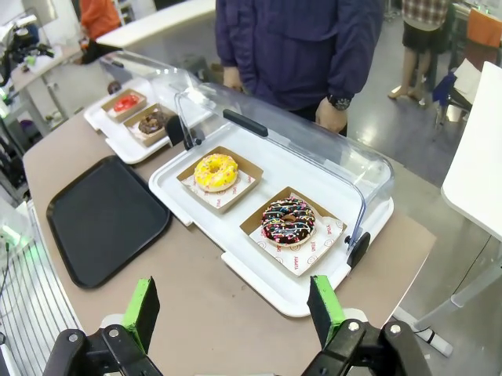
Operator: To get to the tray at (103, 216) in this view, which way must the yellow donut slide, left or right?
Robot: left
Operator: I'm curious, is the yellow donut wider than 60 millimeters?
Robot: Yes.
